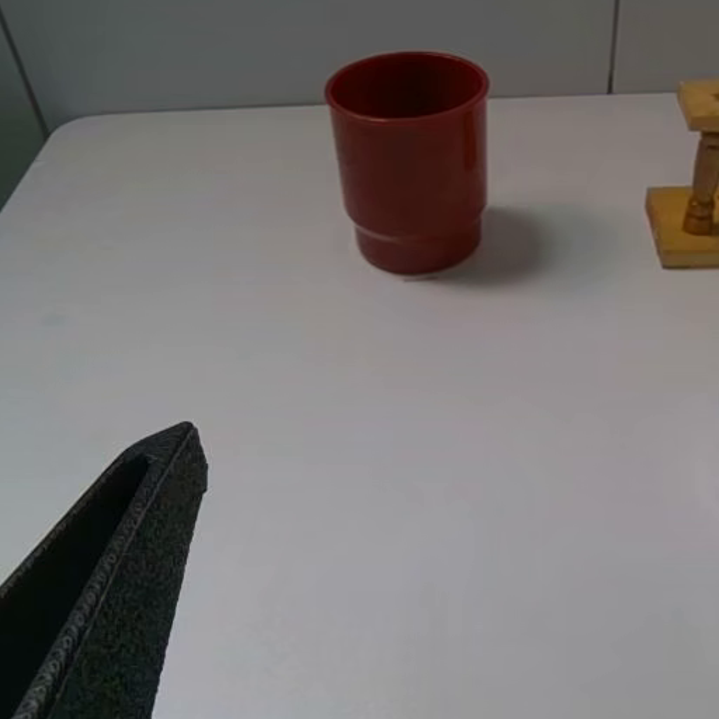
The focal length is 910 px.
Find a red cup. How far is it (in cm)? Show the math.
Position in the image: (405, 97)
Edges: (406, 52), (406, 273)
Apparent size = 273 - 52 = 221 px
Real size: about 11.6 cm
Depth = focal length * real size / apparent size = 910 * 11.6 / 221 = 47.8 cm
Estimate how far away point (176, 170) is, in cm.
56.6
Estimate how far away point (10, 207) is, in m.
0.54
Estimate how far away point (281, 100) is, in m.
0.64
